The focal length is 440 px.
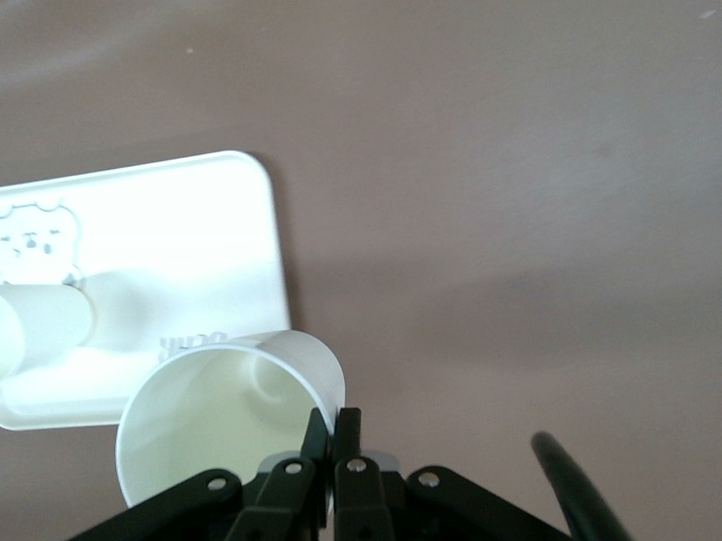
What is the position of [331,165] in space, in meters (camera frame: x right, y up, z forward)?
(-0.026, 0.086, 0.349)

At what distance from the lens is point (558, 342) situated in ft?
1.100

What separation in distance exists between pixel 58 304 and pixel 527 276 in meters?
0.376

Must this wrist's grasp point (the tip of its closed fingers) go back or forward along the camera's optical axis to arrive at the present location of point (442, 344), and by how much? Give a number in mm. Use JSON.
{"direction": "forward", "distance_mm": 185}

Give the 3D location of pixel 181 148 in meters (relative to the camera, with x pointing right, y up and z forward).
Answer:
(-0.154, 0.105, 0.366)

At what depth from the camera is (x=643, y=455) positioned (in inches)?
13.13

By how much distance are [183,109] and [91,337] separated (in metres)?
0.220

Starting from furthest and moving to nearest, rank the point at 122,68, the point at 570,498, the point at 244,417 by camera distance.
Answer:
1. the point at 122,68
2. the point at 244,417
3. the point at 570,498

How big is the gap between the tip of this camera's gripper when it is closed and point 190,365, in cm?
6.3

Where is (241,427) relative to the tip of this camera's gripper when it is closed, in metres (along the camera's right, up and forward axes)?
(-0.048, -0.015, 0.046)

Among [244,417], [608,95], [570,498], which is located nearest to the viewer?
[570,498]

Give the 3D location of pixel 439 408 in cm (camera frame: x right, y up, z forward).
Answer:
(6.2, -11.1, 35.4)

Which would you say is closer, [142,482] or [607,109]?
[142,482]

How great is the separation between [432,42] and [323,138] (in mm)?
110

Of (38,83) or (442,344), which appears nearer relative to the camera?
(442,344)

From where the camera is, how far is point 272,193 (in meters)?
0.355

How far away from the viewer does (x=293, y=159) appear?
353 millimetres

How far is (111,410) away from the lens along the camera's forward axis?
1.300ft

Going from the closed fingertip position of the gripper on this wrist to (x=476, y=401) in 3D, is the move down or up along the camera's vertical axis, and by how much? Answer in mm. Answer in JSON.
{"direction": "down", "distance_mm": 44}

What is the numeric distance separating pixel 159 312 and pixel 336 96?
0.238 m

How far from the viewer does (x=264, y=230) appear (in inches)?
14.01

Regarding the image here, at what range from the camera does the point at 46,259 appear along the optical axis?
1.293ft

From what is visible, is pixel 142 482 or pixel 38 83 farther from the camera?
pixel 38 83

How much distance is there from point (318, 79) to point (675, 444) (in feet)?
1.293

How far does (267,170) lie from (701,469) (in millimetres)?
408

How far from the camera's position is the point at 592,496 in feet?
0.464

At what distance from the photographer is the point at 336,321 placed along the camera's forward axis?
1.181 feet
